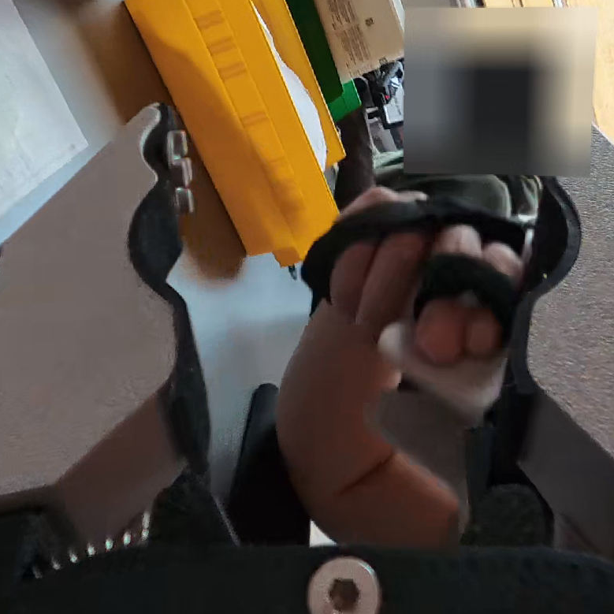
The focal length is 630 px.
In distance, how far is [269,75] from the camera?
523mm

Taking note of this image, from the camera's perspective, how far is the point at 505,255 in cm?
25.3

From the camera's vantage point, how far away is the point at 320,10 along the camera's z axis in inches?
31.62

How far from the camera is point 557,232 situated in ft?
0.310

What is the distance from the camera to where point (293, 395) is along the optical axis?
513mm

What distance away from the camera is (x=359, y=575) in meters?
0.059

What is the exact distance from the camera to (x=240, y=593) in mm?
58
